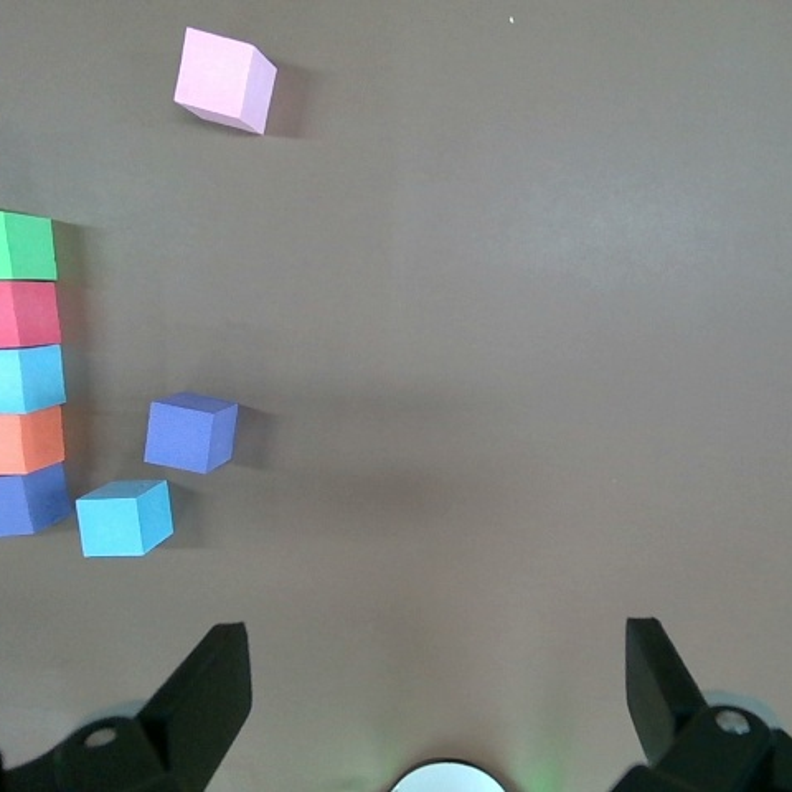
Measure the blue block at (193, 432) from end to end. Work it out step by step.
Actual span ≈ 7.6 cm
Edge pixels: (149, 427), (232, 437)
Span in pixels = √((232 − 149)² + (437 − 427)²) = 84 px
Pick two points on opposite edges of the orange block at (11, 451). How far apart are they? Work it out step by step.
Actual span ≈ 5.8 cm
Edge pixels: (8, 415), (13, 474)
Span in pixels = √((13 − 8)² + (474 − 415)²) = 59 px
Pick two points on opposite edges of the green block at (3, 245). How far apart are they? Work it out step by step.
Actual span ≈ 6.0 cm
Edge pixels: (3, 212), (3, 279)
Span in pixels = 279 − 212 = 67 px
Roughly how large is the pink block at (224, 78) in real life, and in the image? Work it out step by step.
Actual span ≈ 6.8 cm
Edge pixels: (214, 121), (234, 41)
Span in pixels = √((234 − 214)² + (121 − 41)²) = 82 px
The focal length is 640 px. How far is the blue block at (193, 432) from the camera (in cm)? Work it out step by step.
Depth = focal length × actual span / span in pixels = 640 × 7.6 / 84 = 57.9 cm
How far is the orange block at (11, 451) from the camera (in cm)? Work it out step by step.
Depth = focal length × actual span / span in pixels = 640 × 5.8 / 59 = 62.9 cm
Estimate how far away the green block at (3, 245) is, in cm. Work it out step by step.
Depth = focal length × actual span / span in pixels = 640 × 6.0 / 67 = 57.3 cm
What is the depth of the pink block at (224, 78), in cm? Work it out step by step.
Depth = focal length × actual span / span in pixels = 640 × 6.8 / 82 = 53.1 cm
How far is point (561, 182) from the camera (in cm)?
60.8
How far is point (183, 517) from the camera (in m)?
0.675
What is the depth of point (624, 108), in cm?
59.6
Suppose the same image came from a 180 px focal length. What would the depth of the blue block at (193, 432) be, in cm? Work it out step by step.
Depth = focal length × actual span / span in pixels = 180 × 7.6 / 84 = 16.3 cm
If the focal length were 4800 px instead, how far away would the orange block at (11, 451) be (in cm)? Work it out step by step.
Depth = focal length × actual span / span in pixels = 4800 × 5.8 / 59 = 471.9 cm
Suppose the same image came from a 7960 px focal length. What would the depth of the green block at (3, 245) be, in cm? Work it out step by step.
Depth = focal length × actual span / span in pixels = 7960 × 6.0 / 67 = 712.8 cm
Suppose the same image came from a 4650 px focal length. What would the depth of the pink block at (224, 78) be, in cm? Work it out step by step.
Depth = focal length × actual span / span in pixels = 4650 × 6.8 / 82 = 385.6 cm
